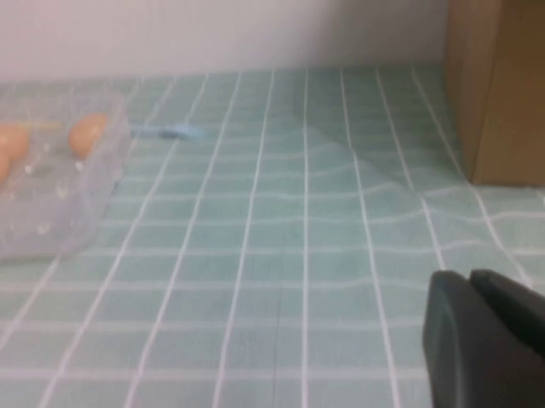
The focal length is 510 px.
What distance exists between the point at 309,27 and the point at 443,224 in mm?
430

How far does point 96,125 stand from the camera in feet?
1.778

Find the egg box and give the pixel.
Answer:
(51, 204)

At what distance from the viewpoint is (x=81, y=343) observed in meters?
0.328

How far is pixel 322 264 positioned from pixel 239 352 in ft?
0.316

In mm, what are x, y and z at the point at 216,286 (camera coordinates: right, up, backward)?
(-35, -55, -363)

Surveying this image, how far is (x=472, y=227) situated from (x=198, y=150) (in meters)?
0.286

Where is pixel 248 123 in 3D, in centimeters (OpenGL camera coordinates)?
(-2.1, 10.1, -60.2)

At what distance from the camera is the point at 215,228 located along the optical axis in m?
0.425

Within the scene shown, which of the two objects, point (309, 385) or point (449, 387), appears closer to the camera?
point (449, 387)

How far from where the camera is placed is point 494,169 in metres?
0.435

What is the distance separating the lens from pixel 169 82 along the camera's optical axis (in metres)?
0.751

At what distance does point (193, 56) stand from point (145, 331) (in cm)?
52.6

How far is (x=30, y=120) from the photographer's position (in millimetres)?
595

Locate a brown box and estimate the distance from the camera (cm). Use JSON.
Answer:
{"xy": [498, 86], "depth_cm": 39.2}

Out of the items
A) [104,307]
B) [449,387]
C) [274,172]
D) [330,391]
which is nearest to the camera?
[449,387]

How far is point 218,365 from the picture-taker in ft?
0.995

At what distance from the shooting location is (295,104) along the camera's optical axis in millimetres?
643
